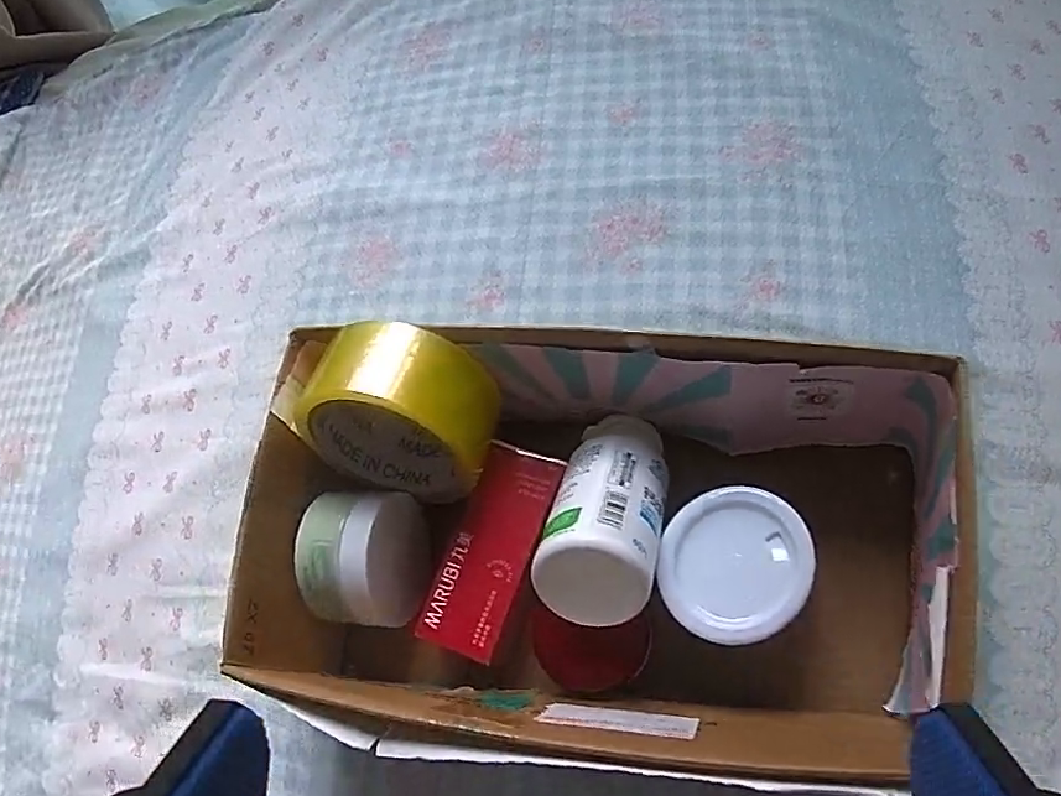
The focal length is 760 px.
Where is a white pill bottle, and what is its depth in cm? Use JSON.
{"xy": [593, 566], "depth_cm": 30.4}
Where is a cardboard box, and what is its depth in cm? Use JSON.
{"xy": [820, 733], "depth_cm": 30.0}
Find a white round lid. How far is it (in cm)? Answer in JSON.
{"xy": [738, 555], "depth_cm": 32.5}
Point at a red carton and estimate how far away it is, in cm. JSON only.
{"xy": [483, 572], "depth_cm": 36.2}
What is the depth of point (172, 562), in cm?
45.3
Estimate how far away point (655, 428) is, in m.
0.389
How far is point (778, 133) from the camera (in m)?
0.436
